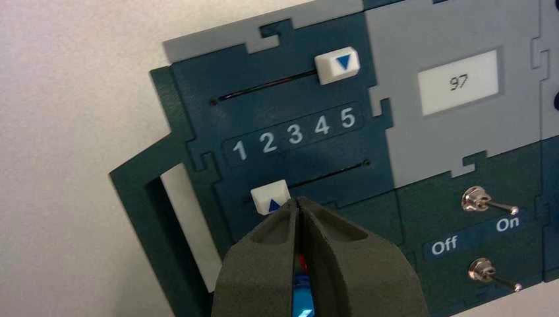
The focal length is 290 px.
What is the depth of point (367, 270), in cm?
7.2
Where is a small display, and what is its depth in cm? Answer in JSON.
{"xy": [459, 82], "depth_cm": 15.7}
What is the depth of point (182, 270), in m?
0.160
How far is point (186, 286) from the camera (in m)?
0.160
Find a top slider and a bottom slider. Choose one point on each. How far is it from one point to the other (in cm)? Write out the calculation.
Top slider: pixel (337, 65), depth ≈ 12.8 cm
Bottom slider: pixel (270, 197), depth ≈ 14.6 cm
Gap across the image ≈ 6.9 cm
Depth gap = 14.6 − 12.8 = 1.8 cm
Straight-line distance = √(gap across the image² + depth gap²) = √(6.9² + 1.8²) = 7.1 cm
